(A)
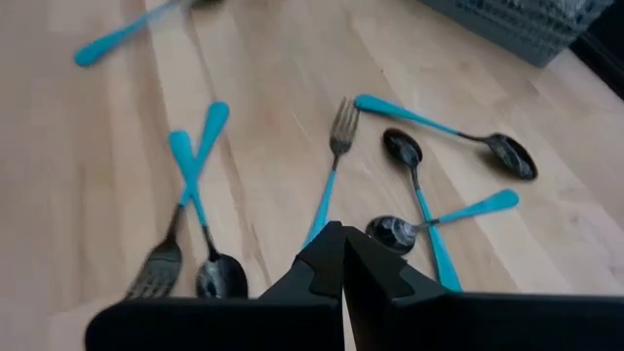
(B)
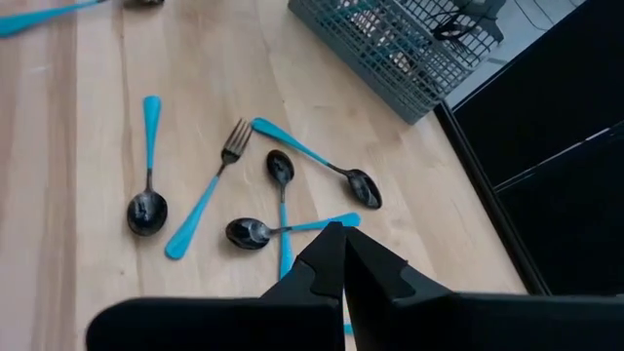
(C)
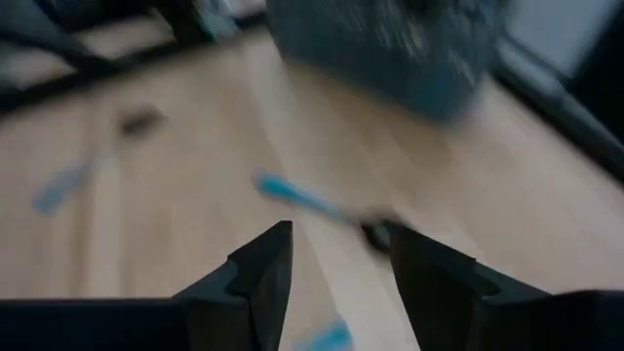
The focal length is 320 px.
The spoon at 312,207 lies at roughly 33.7 cm from the camera.
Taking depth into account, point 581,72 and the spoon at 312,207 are 35.8 cm apart.
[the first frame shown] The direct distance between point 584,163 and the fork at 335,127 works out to 27.1 cm.
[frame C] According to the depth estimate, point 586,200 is 30.1 cm from the camera.
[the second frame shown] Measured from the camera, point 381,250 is 8.0 cm away.
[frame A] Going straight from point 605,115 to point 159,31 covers 53.0 cm.
